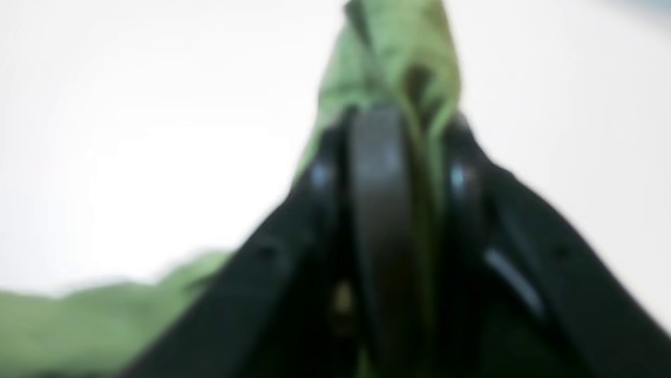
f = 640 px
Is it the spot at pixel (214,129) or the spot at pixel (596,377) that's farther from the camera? The spot at pixel (214,129)
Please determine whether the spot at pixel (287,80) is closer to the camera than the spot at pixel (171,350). No
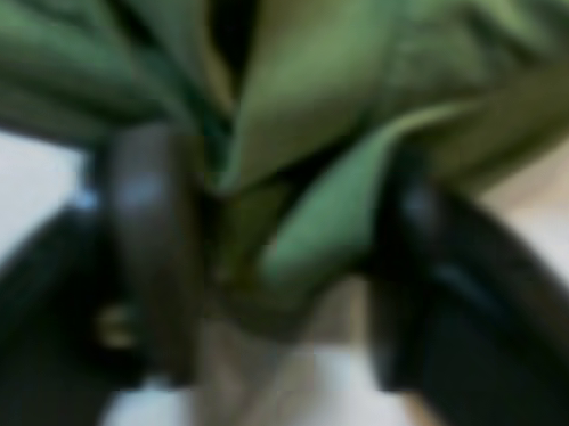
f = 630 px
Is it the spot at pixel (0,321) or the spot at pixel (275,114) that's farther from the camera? The spot at pixel (275,114)
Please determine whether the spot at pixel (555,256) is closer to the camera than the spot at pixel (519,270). No
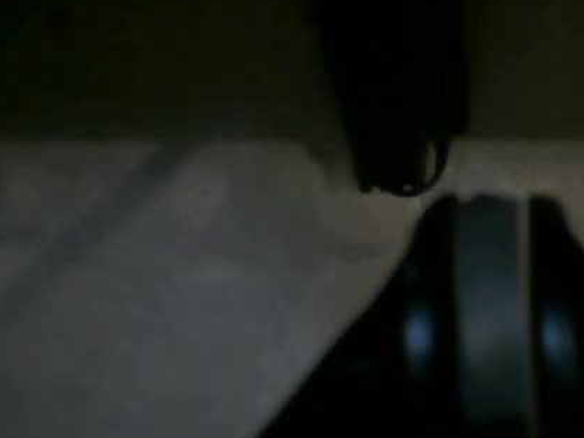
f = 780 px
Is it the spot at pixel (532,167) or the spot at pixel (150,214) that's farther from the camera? The spot at pixel (150,214)
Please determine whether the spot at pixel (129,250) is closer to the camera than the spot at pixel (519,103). No
